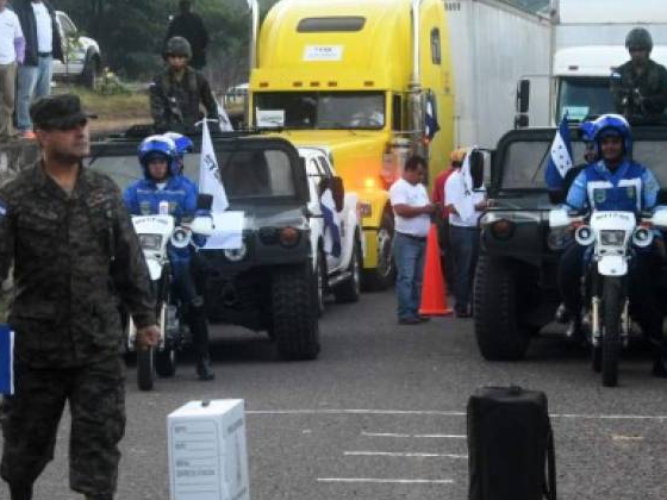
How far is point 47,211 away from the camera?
921cm

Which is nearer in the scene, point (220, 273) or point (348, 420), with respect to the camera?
point (348, 420)

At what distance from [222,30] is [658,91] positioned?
47.8m

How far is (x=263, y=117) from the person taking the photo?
82.9 ft

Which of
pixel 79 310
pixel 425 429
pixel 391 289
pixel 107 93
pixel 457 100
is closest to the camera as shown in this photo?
pixel 79 310

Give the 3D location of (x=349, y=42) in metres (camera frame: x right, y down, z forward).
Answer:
(0.19, -2.41, 25.91)

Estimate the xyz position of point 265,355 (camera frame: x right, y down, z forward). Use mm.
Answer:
(-560, 863, 18264)

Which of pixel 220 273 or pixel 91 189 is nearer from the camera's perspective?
pixel 91 189

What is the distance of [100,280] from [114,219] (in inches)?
10.3

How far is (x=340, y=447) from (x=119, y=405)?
335 centimetres

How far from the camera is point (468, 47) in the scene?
3019 cm

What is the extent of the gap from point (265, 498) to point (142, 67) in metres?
51.9

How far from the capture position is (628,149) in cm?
1590

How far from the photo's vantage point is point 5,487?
11.2 meters

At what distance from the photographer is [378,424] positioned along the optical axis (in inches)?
530

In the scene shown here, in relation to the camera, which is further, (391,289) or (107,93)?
(107,93)

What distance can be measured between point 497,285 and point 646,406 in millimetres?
2741

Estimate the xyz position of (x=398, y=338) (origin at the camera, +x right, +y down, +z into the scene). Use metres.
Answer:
(0.56, 0.77, 19.24)

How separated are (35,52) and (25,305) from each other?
1655 cm

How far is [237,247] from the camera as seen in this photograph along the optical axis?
55.2 ft

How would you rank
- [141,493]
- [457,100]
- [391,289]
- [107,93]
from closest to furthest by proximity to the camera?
[141,493] → [391,289] → [457,100] → [107,93]

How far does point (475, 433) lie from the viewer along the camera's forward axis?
32.4ft

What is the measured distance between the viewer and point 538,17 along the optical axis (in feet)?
112
